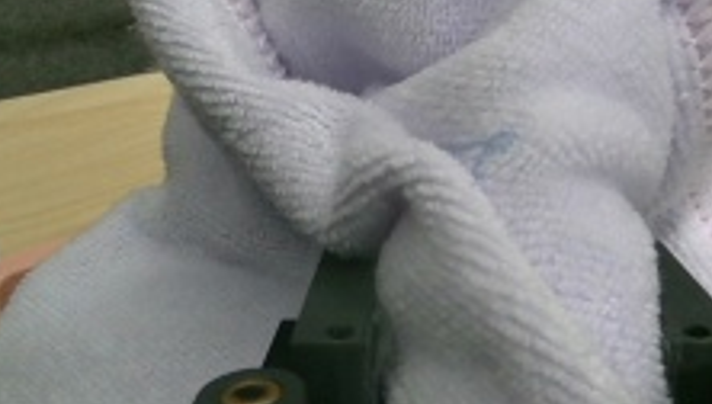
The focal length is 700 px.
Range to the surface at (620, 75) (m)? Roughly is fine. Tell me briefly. The distance between the lens and the surface at (620, 75) is 0.09 meters.
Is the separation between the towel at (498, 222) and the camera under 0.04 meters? no
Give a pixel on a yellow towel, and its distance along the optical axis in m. I don't see any yellow towel in this image.
